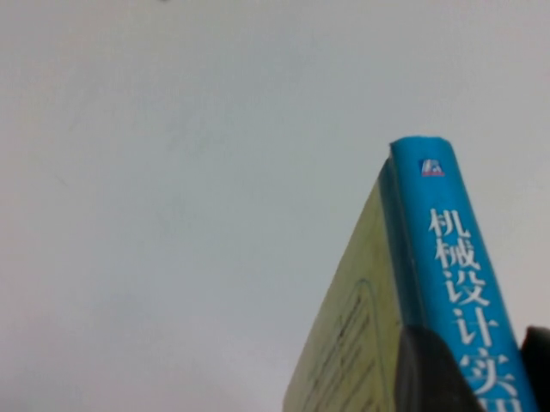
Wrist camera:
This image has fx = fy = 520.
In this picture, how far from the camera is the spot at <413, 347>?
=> 9.8 centimetres or so.
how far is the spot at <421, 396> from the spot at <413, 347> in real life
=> The distance is about 1.8 centimetres.
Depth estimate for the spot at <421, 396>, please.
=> Somewhere near 8.1 centimetres.
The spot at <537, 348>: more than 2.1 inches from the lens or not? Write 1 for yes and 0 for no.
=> 1
